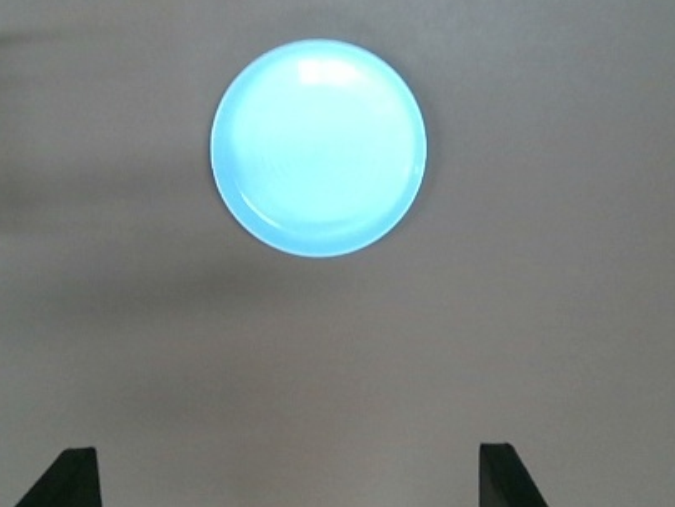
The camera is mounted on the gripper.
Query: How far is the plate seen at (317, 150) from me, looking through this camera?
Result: about 56.6 cm
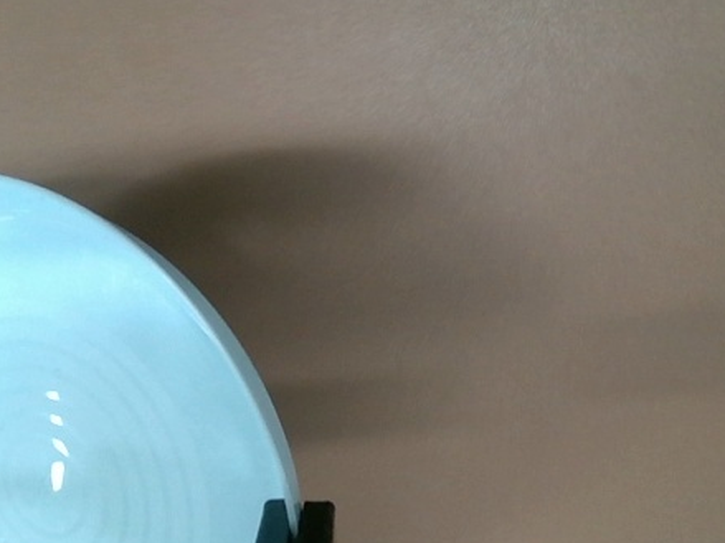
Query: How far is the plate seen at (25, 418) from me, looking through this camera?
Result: about 18.1 cm
